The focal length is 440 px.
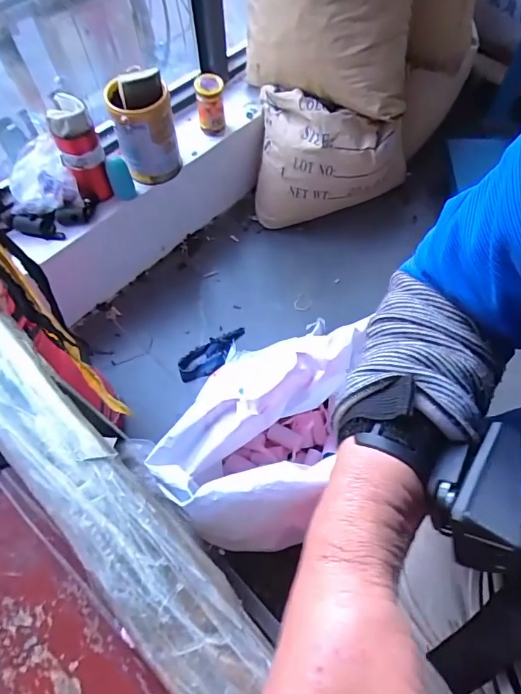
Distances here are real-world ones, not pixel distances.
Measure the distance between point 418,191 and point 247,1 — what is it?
650 mm

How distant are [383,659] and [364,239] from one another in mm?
1146

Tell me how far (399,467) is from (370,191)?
104.8 centimetres

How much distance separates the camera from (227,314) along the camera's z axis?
3.591ft

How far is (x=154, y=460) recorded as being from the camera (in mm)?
603

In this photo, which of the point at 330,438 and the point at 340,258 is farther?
the point at 340,258

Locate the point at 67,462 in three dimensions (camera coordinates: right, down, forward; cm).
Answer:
(-10.3, 6.2, 23.7)

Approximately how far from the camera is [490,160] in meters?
1.238

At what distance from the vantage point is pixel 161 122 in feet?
2.977

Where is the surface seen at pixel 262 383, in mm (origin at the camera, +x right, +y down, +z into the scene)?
(3, 62, 748)

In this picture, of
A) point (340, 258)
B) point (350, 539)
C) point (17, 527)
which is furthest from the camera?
point (340, 258)

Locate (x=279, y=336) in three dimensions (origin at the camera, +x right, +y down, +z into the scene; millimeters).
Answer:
(47, -26, 1072)

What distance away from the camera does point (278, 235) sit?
1189mm

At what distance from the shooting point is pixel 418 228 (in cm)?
120.8

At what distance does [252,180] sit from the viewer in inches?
46.77

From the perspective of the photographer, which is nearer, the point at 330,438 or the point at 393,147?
the point at 330,438

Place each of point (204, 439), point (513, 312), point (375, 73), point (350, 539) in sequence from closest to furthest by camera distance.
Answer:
1. point (350, 539)
2. point (513, 312)
3. point (204, 439)
4. point (375, 73)

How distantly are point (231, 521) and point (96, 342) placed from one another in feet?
2.098

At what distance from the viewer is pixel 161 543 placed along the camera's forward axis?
22.2cm

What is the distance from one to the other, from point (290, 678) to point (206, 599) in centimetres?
7.5

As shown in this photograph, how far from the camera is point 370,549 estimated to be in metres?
0.172

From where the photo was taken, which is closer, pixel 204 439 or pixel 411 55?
pixel 204 439

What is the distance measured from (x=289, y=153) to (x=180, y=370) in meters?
0.567
